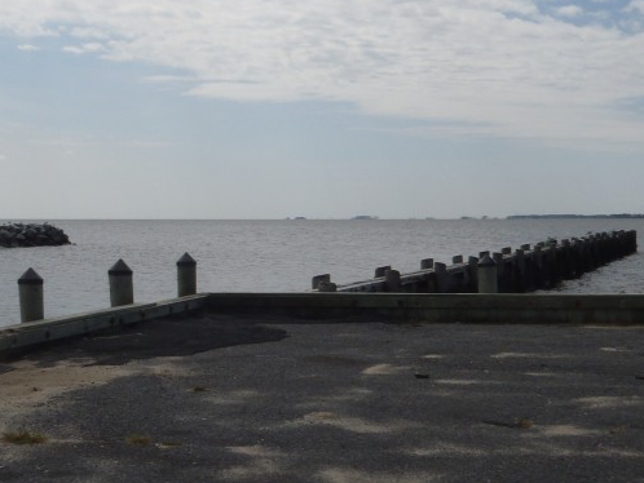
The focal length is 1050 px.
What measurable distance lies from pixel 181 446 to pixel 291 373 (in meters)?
3.41

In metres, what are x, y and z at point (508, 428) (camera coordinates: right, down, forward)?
(1.40, 1.42, 8.12)

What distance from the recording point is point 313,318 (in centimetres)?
1692

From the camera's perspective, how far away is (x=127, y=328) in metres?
14.9

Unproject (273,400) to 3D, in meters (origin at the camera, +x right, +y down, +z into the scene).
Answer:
(-0.43, 1.39, 9.18)

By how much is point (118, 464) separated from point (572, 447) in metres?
3.13

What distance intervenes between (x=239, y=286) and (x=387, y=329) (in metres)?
29.1

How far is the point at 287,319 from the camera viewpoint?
655 inches

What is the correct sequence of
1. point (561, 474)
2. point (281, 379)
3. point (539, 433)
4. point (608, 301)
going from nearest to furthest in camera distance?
point (561, 474), point (539, 433), point (281, 379), point (608, 301)

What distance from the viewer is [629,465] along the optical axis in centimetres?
697

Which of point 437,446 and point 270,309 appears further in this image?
point 270,309

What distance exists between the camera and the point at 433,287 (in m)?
23.6

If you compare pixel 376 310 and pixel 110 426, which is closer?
pixel 110 426

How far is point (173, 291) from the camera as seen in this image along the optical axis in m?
42.1

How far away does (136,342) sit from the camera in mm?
13335

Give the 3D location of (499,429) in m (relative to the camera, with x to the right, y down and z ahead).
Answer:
(1.33, 1.42, 8.07)

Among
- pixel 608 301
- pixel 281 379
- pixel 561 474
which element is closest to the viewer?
pixel 561 474

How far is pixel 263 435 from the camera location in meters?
7.76

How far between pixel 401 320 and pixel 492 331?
1882mm

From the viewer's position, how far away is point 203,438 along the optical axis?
7.67 meters

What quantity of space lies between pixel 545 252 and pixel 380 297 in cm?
2456

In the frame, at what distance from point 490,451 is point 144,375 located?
4377mm

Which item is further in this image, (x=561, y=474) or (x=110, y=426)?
(x=110, y=426)
